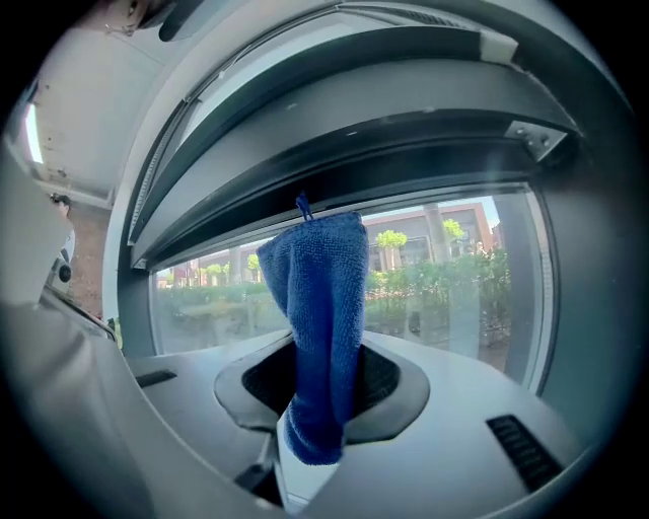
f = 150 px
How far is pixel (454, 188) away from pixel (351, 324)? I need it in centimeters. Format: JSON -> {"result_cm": 13.7}
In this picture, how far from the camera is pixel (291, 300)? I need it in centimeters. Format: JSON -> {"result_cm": 8.0}
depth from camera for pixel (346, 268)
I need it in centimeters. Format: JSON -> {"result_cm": 7.4}
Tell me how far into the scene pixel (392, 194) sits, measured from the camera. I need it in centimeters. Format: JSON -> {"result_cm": 11.5}
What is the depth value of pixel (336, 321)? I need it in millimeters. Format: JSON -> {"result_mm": 72}
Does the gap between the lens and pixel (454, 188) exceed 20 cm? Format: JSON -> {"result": false}
